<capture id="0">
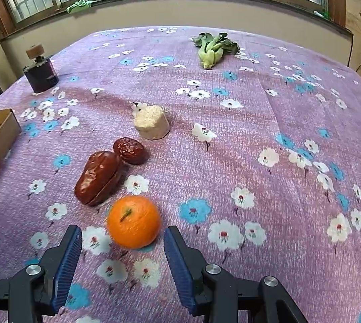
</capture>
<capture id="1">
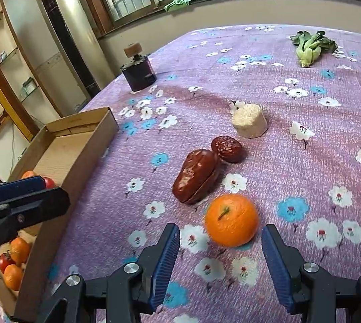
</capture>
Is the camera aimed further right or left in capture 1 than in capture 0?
left
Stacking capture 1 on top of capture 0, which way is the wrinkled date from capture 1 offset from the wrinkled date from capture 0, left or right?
right
